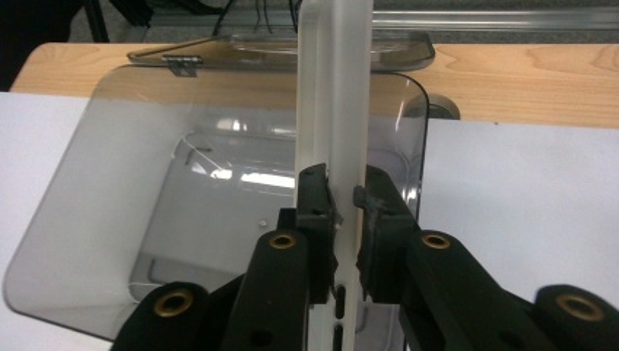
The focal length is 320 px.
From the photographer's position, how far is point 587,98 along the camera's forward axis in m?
0.27

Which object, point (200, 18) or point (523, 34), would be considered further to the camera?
point (200, 18)

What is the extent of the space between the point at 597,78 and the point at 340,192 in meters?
0.31

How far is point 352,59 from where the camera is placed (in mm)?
86

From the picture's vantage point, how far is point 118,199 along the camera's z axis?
0.26m

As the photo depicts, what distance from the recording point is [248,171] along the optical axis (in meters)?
0.29

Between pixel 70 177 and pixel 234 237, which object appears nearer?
pixel 70 177

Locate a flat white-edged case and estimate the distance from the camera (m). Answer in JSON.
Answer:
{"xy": [335, 110], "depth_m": 0.089}

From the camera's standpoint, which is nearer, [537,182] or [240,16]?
[537,182]

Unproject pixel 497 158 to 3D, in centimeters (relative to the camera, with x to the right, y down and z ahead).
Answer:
(14.9, -1.4, 24.8)

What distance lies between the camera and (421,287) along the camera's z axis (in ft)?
0.22

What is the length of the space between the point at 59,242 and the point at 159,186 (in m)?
0.10

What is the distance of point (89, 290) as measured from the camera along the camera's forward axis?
9.18 inches

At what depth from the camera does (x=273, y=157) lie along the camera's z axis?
11.34 inches

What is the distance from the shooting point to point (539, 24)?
0.93m

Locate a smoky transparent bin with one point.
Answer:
(110,182)

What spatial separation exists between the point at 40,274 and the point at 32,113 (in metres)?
0.28

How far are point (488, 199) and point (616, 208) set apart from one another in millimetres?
81

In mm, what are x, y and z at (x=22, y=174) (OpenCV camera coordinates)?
(-315, -1, 347)
